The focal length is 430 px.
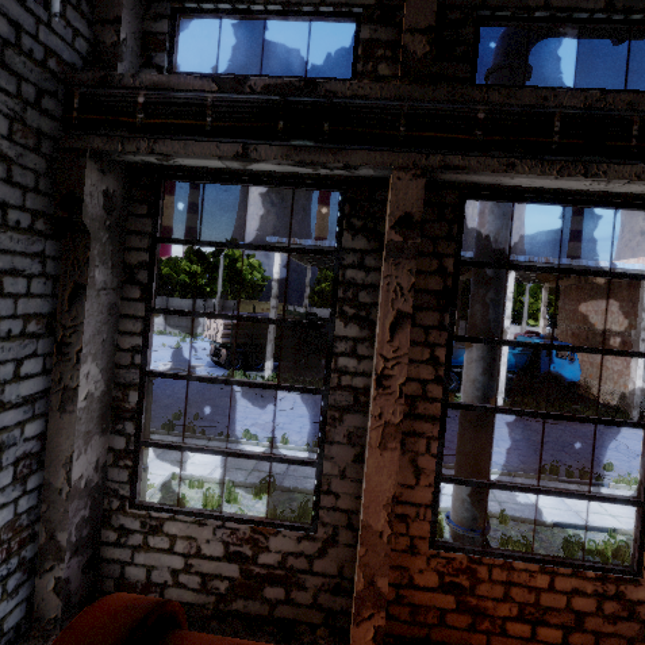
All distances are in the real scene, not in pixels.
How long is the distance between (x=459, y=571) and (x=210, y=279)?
49909mm

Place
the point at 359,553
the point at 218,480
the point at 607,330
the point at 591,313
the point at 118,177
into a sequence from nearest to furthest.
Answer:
1. the point at 359,553
2. the point at 118,177
3. the point at 218,480
4. the point at 607,330
5. the point at 591,313

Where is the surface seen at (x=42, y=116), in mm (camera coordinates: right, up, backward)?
(-3429, 2526, -5222)

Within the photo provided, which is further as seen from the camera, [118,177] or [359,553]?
[118,177]

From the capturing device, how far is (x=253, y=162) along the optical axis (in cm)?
548

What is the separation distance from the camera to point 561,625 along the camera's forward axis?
6206mm

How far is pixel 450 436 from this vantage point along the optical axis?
58.7ft

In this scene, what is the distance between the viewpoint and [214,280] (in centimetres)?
5074

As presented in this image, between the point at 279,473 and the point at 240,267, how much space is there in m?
45.0

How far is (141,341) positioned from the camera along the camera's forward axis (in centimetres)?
663

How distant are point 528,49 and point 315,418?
1516 centimetres

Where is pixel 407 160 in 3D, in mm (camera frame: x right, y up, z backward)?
(1027, 1964, -5107)

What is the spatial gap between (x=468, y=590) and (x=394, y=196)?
5.56 metres

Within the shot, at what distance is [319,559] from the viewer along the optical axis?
21.4ft

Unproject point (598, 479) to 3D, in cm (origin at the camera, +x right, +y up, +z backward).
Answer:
(885, -500, -1405)

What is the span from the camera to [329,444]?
6.41 meters

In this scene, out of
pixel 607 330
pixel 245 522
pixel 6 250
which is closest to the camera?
pixel 6 250

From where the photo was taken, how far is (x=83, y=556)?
6.46 metres

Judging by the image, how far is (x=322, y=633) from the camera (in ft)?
21.2

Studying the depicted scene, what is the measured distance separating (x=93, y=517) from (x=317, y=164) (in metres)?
6.01

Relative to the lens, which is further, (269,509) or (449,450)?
(449,450)

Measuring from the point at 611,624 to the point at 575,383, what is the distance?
22.4 metres

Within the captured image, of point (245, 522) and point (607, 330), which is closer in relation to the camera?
point (245, 522)
